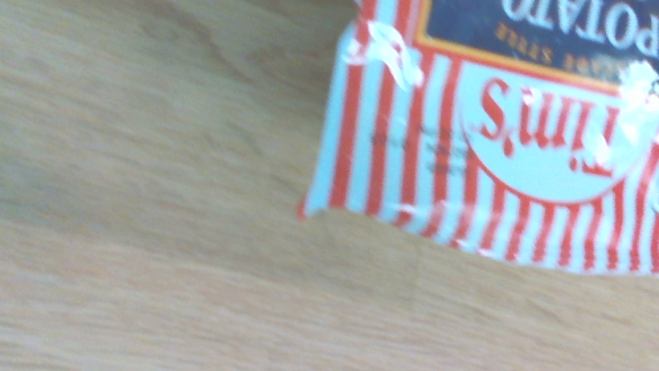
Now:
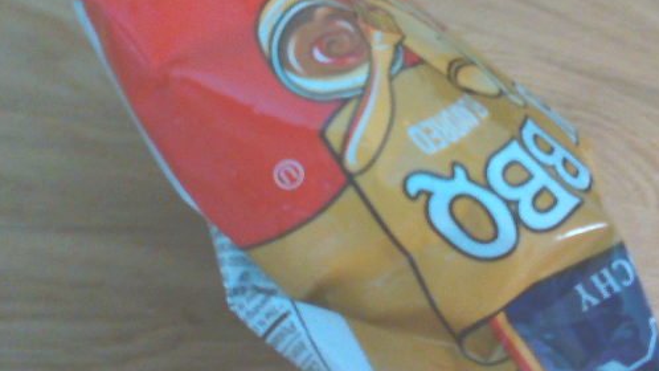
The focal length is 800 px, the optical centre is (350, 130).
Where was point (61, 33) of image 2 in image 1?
out of view
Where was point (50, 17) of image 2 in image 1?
out of view
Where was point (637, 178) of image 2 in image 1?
out of view
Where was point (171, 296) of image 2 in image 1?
out of view
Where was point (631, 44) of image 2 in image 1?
out of view
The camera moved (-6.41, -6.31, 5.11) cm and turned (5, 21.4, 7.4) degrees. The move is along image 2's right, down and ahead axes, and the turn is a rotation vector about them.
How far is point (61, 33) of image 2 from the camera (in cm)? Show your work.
In image 1: out of view, so can't triangulate
Depth ≈ 18.4 cm
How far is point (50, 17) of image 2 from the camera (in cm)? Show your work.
In image 1: out of view, so can't triangulate
Depth ≈ 18.4 cm
